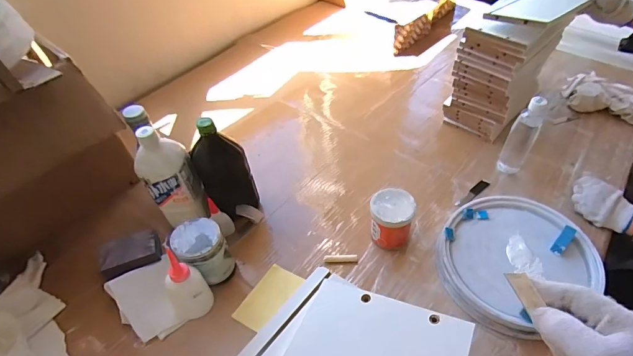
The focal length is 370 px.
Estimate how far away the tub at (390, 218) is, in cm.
71.7
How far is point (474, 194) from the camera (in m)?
0.838
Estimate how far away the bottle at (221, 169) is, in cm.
70.8
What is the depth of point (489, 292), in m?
0.693
